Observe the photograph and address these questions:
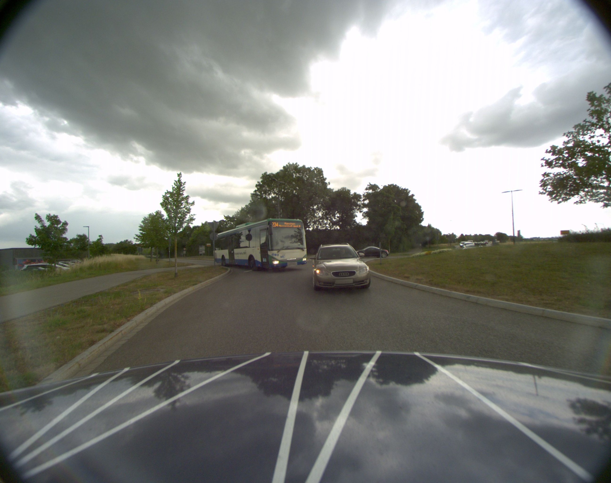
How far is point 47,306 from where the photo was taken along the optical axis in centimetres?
645

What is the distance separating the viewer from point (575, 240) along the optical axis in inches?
399

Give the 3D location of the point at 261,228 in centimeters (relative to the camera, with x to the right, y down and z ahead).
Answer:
(-260, -87, 1228)

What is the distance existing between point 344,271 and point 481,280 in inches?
173

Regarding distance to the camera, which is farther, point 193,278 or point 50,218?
point 50,218

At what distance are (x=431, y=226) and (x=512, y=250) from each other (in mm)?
57925

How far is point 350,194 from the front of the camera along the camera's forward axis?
43264mm

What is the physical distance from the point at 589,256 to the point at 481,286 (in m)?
4.92

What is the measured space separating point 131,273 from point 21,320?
12137 mm

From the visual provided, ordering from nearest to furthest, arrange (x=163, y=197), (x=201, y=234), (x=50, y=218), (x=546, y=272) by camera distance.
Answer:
(x=546, y=272), (x=163, y=197), (x=50, y=218), (x=201, y=234)

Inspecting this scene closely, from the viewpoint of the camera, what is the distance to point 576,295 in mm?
4930

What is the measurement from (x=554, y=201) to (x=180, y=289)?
18540 mm

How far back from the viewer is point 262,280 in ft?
33.4

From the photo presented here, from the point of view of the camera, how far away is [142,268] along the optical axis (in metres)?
19.0

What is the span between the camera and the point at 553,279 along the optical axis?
19.4 ft

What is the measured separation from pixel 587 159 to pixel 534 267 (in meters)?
8.21

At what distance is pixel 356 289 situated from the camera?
7.46 metres

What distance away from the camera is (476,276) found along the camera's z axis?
7.11 meters

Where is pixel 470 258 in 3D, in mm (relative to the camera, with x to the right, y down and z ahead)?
(7595, 681, 9922)

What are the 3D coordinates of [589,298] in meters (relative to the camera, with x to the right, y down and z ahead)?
(6.14, 1.19, 4.67)

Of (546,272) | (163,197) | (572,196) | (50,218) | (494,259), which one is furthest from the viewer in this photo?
(50,218)

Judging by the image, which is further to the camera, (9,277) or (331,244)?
(331,244)
